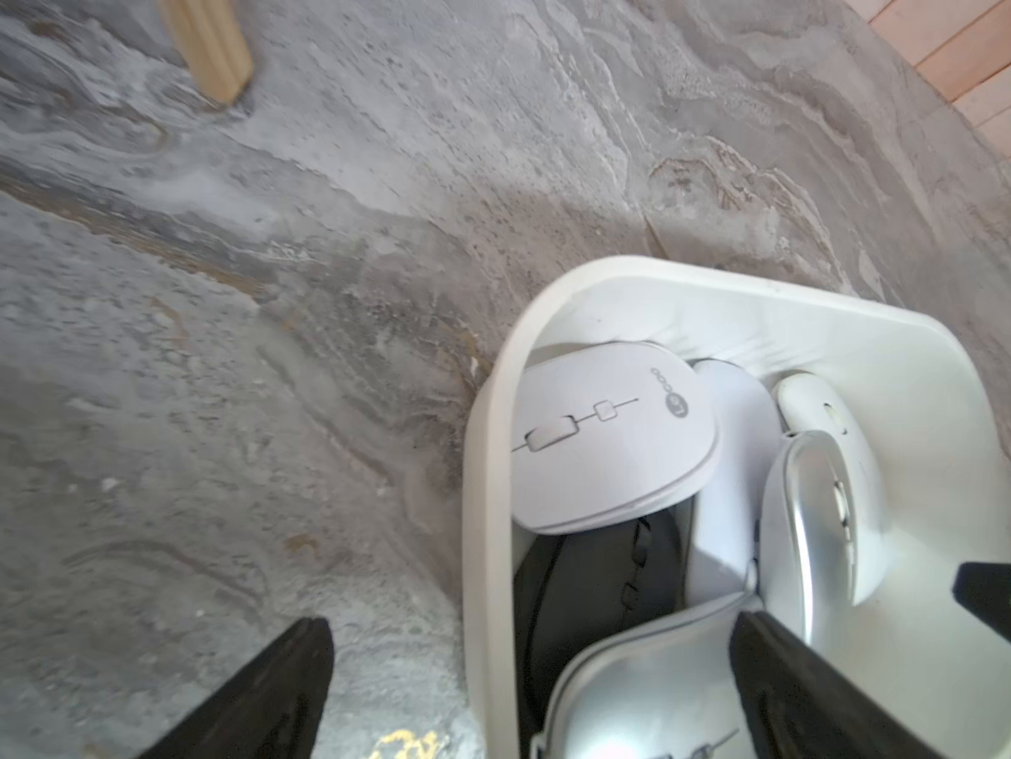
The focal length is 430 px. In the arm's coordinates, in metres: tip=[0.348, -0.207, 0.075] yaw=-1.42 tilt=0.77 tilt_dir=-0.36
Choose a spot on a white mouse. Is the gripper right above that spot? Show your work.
White mouse: pixel (616, 436)
Spot straight below the gripper: (457, 573)
Offset right in the image ≈ 0.035 m
Offset up in the image ≈ 0.042 m
Image right, in the arm's axes = (cos(yaw), sin(yaw)) = (cos(-1.42), sin(-1.42)) = (0.150, -0.989)
Image up, in the arm's axes = (-sin(yaw), cos(yaw)) = (0.989, 0.150)
Move = offset right × image right + offset up × image up = 0.035 × (0.150, -0.989) + 0.042 × (0.989, 0.150) = (0.047, -0.028) m
Target = tip + move = (0.348, -0.207) + (0.047, -0.028) = (0.395, -0.235) m
Distance to move = √(0.047² + (-0.028)²) = 0.055 m
Lined up (within 0.02 m)? 0.055 ≥ 0.02, so no
